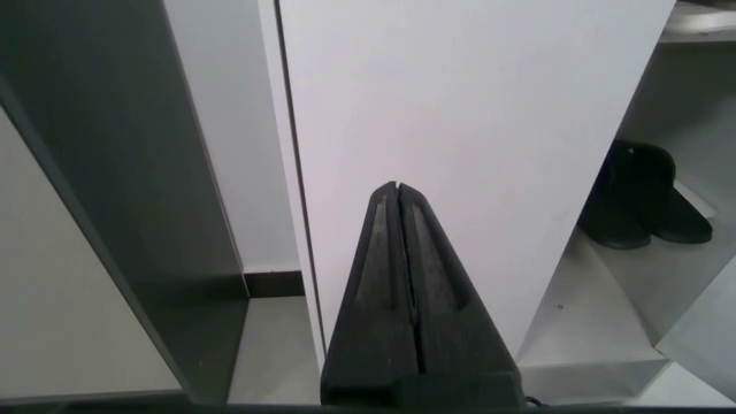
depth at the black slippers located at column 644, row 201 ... 44 centimetres.
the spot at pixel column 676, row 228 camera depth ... 41 centimetres.
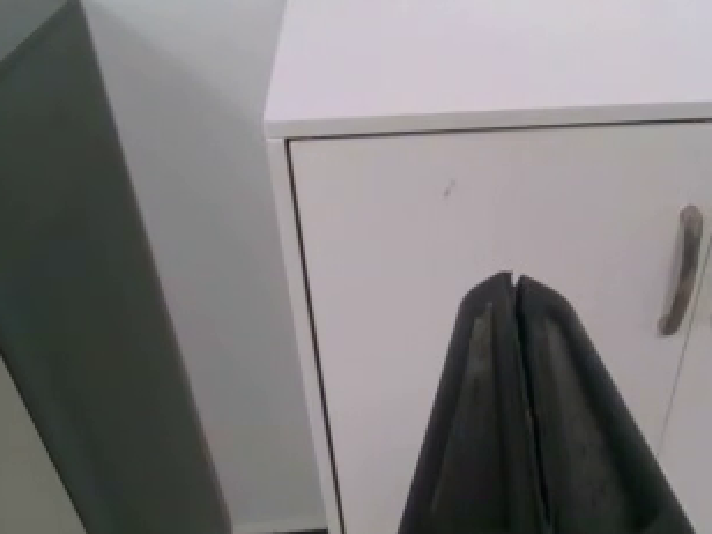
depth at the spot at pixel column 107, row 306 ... 66 centimetres.
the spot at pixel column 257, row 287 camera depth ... 80 centimetres.
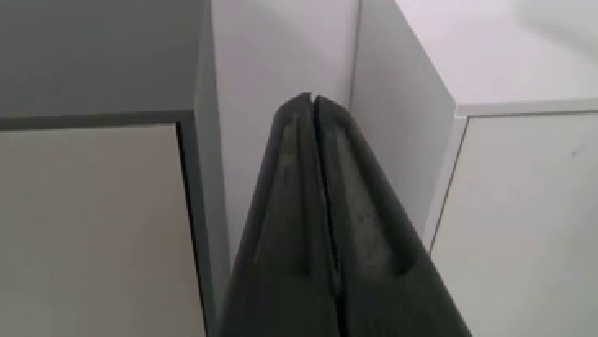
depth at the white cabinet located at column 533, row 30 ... 44 centimetres.
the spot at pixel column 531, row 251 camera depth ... 47 centimetres.
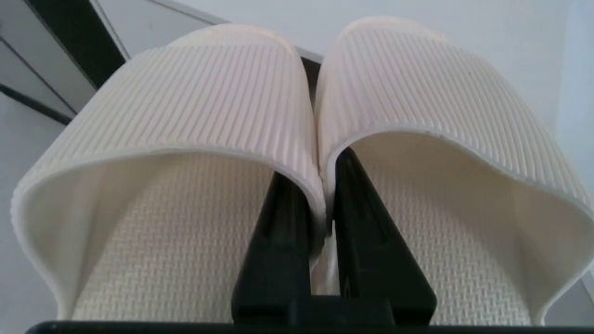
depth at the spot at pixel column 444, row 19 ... 39 centimetres.
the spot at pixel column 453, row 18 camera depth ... 39 centimetres.
